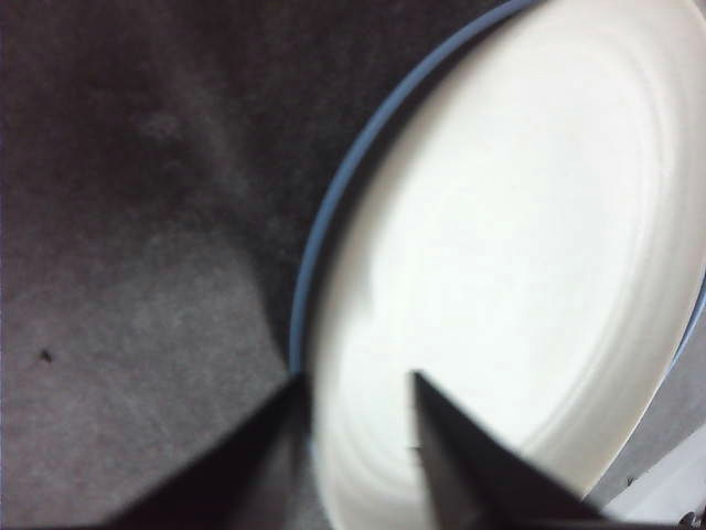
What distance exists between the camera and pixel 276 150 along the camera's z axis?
0.147m

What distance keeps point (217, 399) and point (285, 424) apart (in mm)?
81

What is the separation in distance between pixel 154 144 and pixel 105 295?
0.044 meters

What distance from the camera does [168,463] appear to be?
0.167m

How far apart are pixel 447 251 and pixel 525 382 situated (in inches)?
3.31

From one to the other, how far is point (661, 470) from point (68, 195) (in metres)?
0.373

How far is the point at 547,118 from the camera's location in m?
0.167

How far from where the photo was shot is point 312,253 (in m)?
0.159

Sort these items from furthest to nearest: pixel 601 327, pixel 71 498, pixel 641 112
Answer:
pixel 601 327
pixel 641 112
pixel 71 498

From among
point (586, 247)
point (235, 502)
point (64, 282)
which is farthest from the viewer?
point (586, 247)

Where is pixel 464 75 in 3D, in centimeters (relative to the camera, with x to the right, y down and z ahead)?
(3.1, -5.6, 14.9)

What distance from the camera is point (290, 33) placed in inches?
5.46

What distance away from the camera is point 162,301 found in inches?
5.83

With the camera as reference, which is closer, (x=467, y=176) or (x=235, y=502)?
(x=235, y=502)

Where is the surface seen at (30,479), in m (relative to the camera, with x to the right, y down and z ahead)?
(-0.098, 0.063, 0.148)

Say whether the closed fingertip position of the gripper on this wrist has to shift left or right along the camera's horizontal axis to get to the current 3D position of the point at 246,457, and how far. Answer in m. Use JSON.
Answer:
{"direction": "left", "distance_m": 0.020}

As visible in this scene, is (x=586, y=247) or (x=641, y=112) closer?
(x=641, y=112)

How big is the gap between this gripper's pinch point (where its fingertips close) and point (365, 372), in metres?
0.043

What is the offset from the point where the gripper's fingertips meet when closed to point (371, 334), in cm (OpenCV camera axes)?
(0.2, -0.7, 4.1)

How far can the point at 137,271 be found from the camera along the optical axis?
142 millimetres

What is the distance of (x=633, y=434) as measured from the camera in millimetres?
299

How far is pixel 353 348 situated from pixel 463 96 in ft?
0.278

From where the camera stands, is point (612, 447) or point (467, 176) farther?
point (612, 447)

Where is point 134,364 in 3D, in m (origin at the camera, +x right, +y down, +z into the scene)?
(-0.068, 0.030, 0.151)

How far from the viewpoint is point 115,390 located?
15.1 centimetres

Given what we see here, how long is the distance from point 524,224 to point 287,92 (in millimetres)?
97

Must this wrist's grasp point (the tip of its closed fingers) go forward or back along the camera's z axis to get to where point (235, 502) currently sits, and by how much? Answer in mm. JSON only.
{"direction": "back", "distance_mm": 51}
